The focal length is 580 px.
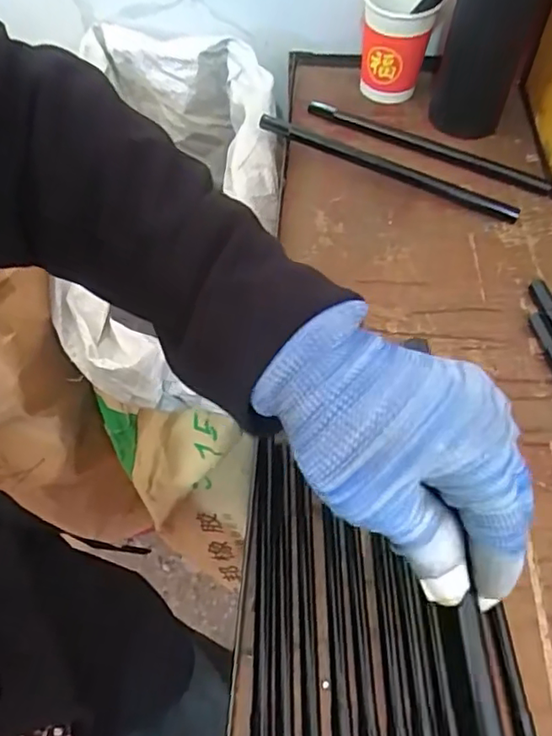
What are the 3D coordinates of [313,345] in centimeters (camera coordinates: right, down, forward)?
(1.4, -0.8, 21.0)

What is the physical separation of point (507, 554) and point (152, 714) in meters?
0.289

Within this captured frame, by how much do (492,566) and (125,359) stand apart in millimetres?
349

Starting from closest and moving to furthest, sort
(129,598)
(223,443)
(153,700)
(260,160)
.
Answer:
1. (153,700)
2. (129,598)
3. (260,160)
4. (223,443)

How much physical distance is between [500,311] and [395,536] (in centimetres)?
26.2

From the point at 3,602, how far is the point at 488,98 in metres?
0.564

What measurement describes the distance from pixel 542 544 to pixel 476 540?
0.142 metres

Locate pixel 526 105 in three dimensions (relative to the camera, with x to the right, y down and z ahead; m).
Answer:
(0.249, -0.261, 0.579)

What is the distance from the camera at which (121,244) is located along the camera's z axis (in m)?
0.245

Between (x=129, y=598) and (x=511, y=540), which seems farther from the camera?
(x=129, y=598)

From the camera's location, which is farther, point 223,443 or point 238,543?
point 238,543

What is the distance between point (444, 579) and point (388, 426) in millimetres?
65

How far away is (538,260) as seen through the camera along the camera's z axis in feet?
1.476

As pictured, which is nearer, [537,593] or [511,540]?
[511,540]

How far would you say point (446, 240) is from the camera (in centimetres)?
45.3

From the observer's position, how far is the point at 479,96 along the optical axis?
54.5cm

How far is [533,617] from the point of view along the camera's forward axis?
30.2 cm

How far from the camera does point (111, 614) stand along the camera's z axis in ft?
1.371

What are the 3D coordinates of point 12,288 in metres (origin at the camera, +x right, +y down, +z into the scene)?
(-0.218, -0.066, 0.483)

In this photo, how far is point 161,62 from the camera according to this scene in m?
0.565

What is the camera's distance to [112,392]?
0.496 meters

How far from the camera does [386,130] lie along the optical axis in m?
0.528

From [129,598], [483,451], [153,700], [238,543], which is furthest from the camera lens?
[238,543]
